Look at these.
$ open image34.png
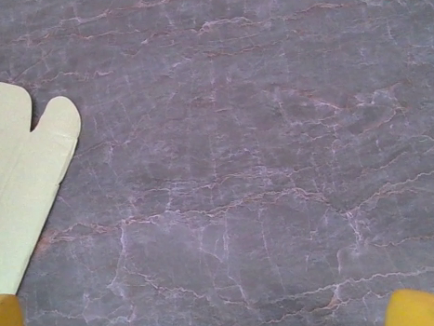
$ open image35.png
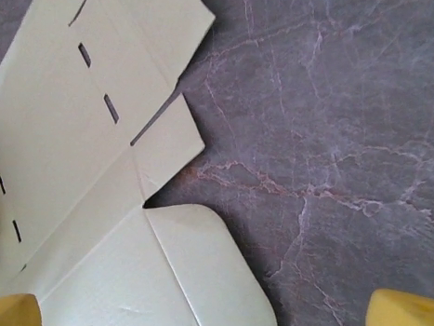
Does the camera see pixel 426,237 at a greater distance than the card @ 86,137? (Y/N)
N

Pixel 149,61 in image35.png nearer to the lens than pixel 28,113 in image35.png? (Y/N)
Y

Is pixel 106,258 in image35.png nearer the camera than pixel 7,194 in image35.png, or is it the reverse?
pixel 106,258 in image35.png

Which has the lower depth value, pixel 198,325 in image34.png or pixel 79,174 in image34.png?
pixel 198,325 in image34.png

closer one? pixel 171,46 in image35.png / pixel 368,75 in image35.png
pixel 368,75 in image35.png

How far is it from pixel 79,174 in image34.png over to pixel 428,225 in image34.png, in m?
0.231 m

